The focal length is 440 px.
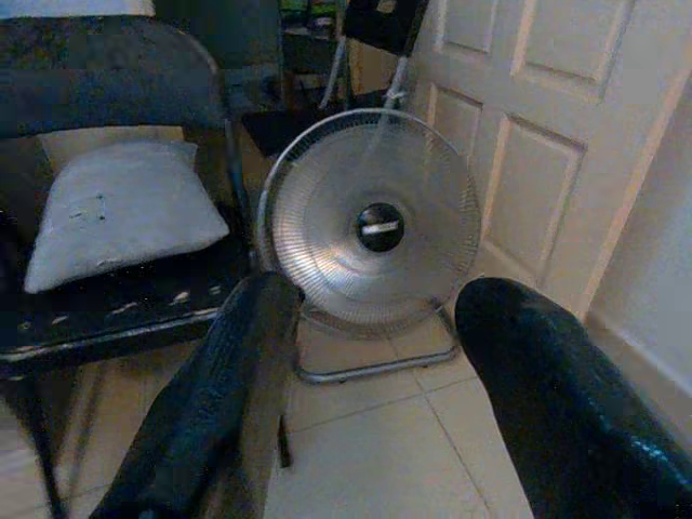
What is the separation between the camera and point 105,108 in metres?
0.706

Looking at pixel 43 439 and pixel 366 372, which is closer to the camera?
pixel 43 439

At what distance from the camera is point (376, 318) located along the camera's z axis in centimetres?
85.7

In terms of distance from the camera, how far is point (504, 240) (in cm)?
104.5

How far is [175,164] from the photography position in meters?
0.748

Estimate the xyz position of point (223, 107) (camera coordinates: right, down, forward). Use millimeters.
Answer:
(-209, -249, 737)

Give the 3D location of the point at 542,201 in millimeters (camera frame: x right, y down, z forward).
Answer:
(408, -111, 911)

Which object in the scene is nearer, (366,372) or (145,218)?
(145,218)

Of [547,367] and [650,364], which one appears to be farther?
[650,364]

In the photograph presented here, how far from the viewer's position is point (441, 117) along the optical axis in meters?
1.163

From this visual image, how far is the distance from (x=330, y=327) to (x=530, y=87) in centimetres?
62.3

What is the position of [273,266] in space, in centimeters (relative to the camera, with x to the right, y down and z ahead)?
(-13.7, 2.1, 81.6)

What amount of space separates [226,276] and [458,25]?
80.9cm

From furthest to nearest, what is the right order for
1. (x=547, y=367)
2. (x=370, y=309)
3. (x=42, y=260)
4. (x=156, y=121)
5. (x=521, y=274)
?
(x=521, y=274) > (x=370, y=309) > (x=156, y=121) > (x=42, y=260) > (x=547, y=367)

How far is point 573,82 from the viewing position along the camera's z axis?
78.2 cm

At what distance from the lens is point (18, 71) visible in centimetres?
66.2

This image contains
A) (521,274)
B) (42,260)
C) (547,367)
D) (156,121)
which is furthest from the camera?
(521,274)

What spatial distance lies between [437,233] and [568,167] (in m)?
0.279

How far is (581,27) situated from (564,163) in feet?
0.769

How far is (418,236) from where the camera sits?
2.741 feet

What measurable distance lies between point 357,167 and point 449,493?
0.599 m

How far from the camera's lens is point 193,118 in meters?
0.736

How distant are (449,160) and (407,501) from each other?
0.617 metres
